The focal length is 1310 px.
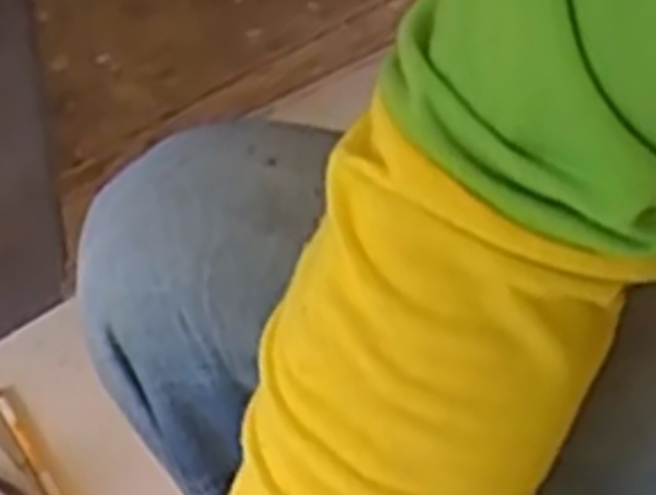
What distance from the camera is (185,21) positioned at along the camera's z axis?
123.4 centimetres

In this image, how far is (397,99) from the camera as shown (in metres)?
0.362

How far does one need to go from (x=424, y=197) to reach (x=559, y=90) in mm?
52

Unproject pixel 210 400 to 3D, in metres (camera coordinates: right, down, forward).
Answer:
(-0.039, 0.050, 0.430)

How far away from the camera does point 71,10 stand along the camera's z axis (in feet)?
3.984

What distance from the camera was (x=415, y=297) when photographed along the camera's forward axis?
0.356 meters

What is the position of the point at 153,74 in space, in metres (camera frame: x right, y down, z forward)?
(-0.155, -0.154, 1.172)

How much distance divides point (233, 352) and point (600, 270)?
121 mm

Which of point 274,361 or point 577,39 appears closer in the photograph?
point 577,39

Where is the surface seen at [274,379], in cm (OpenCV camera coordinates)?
(-1.6, 3.8, 38.1)

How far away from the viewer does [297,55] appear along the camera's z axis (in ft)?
3.805

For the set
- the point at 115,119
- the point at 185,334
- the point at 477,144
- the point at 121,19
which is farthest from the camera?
the point at 121,19

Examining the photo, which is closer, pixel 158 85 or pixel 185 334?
pixel 185 334

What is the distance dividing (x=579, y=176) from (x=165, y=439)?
18.4cm

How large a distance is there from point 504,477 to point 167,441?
0.127 meters

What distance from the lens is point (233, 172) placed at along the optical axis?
1.420 ft

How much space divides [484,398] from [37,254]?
0.610m

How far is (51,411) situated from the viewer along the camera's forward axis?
902 mm

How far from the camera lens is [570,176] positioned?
1.088ft

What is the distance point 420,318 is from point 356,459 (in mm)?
43

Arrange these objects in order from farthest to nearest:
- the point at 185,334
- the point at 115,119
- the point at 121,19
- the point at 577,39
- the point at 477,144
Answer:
the point at 121,19 → the point at 115,119 → the point at 185,334 → the point at 477,144 → the point at 577,39

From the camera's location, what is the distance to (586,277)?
1.213ft

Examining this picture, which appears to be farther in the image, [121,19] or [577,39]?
[121,19]
